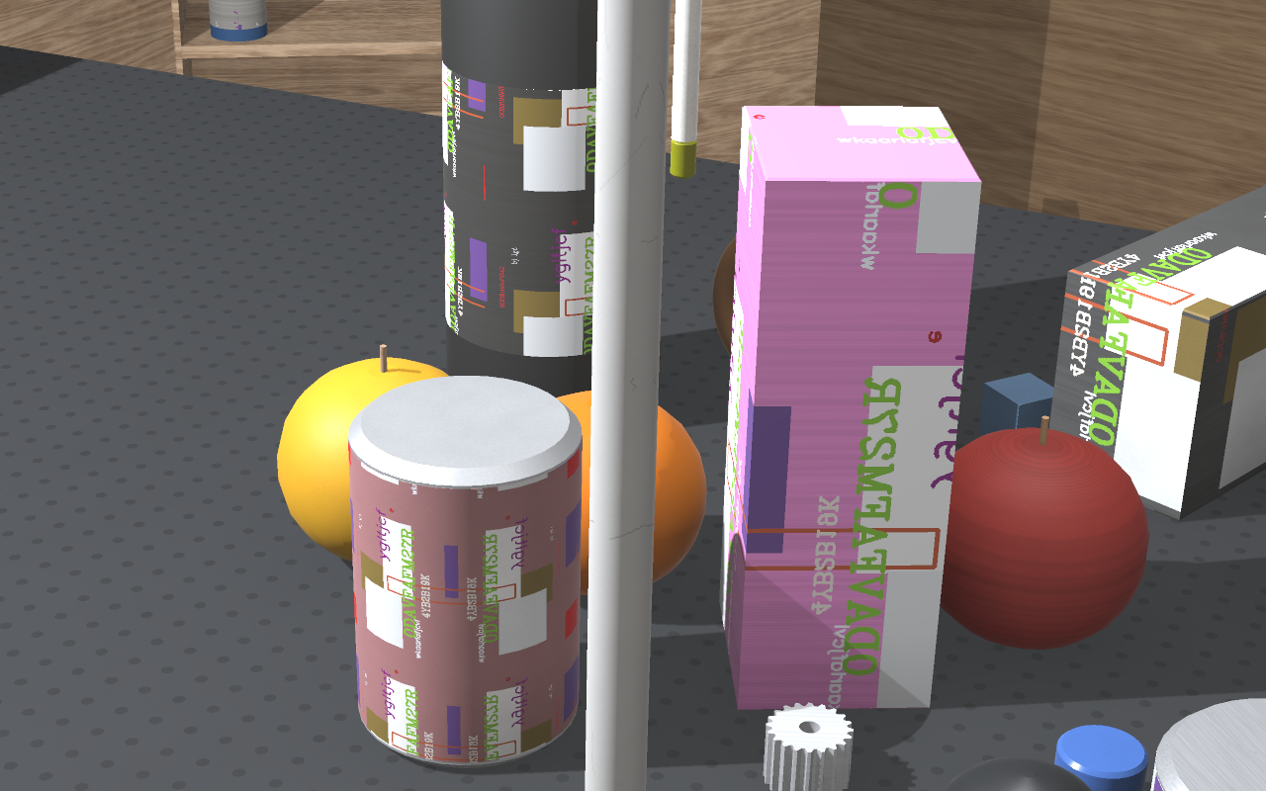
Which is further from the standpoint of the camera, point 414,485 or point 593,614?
point 414,485

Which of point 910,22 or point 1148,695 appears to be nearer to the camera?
point 1148,695

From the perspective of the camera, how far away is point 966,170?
65.8 centimetres

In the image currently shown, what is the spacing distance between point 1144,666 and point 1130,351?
0.146 m

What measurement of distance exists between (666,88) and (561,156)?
1.250ft

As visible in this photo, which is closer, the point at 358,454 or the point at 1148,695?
the point at 358,454

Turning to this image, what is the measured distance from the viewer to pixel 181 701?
0.728m

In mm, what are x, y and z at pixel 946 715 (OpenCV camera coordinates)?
(107, 109, 731)

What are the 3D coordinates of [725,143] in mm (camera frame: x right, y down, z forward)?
(115, -312, 2666)

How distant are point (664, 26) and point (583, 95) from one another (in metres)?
0.380

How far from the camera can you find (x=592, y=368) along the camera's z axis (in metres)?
0.506

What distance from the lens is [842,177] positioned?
650 mm

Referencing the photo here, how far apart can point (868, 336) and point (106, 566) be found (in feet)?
1.034

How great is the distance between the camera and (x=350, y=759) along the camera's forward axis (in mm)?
700

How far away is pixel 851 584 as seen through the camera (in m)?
0.711

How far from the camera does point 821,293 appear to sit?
26.17 inches

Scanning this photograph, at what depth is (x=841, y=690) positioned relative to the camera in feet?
2.392
